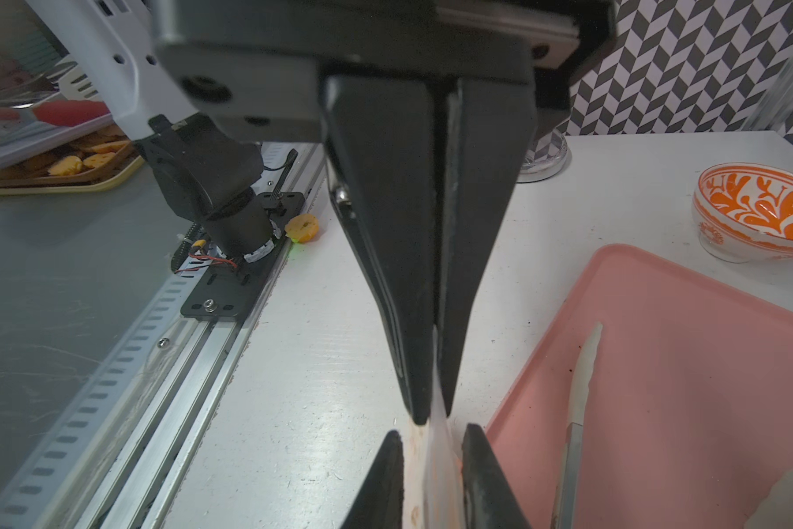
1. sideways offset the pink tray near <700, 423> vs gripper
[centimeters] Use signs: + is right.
+21.2
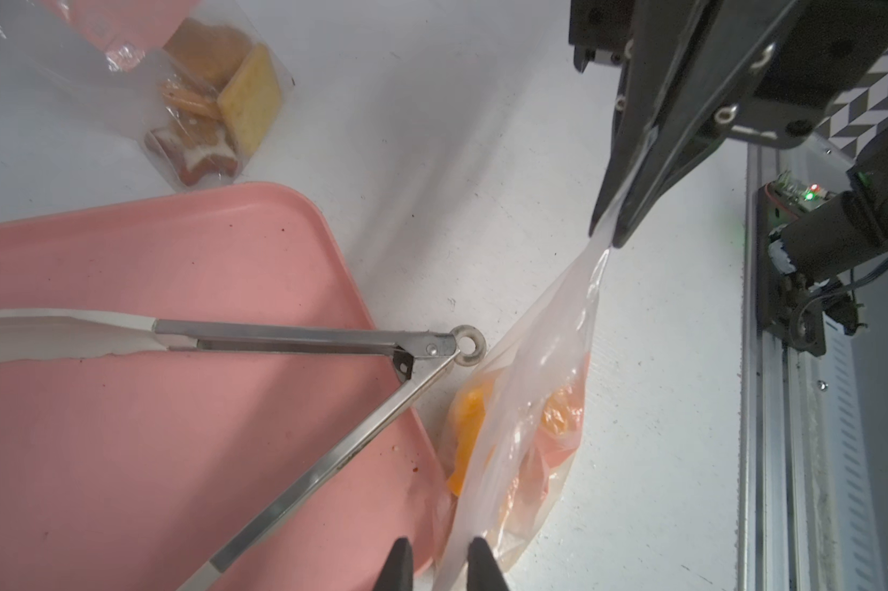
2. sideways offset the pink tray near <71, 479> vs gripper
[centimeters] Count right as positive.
-14.5
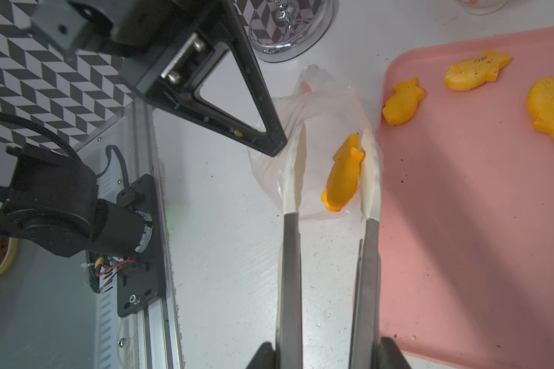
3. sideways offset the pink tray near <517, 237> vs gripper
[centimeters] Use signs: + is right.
+16.8
